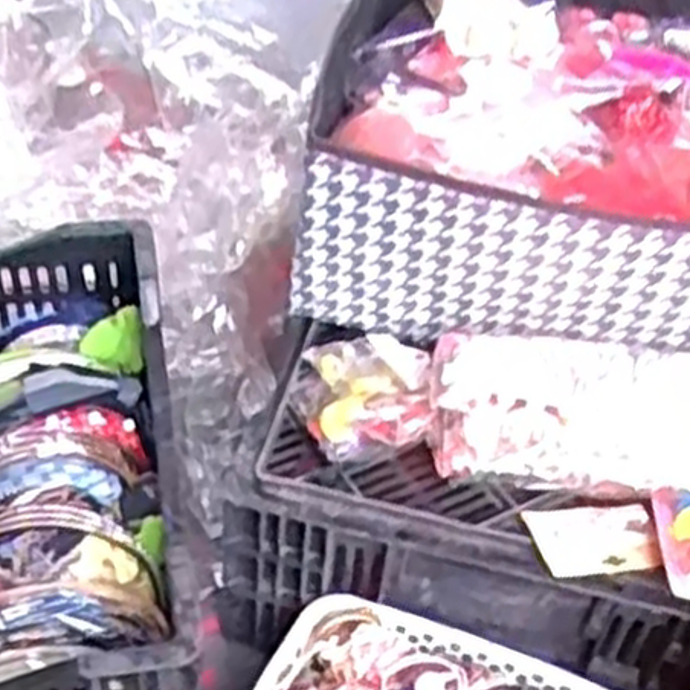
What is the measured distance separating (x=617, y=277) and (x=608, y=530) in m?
0.169

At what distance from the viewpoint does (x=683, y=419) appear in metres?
0.755

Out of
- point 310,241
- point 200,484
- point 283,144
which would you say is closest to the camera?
point 310,241

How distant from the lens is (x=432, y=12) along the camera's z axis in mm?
948

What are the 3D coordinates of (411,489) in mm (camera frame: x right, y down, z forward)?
(48, 105, 834)

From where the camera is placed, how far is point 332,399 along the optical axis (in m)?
0.824

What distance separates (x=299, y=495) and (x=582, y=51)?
42.8cm

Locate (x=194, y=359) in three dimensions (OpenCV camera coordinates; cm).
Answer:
(-13.9, 1.4, 107.1)

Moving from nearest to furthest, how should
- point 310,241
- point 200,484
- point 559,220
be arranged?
point 559,220
point 310,241
point 200,484

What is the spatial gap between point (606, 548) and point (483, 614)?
112 millimetres

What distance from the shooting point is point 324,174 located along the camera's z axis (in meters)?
0.782

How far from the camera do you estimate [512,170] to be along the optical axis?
0.791 meters

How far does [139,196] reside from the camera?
50.24 inches

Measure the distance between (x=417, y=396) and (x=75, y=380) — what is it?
249 millimetres

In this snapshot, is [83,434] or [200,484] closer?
[83,434]

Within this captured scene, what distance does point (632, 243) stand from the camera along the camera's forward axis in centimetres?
74.5

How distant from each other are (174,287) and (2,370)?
266 mm

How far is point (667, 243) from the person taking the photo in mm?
740

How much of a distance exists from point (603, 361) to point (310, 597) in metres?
0.276

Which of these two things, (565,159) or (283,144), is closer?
(565,159)

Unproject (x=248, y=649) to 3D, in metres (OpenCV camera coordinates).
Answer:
(-0.077, 0.242, 0.902)

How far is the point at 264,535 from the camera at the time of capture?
31.84 inches

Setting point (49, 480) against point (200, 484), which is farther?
point (200, 484)
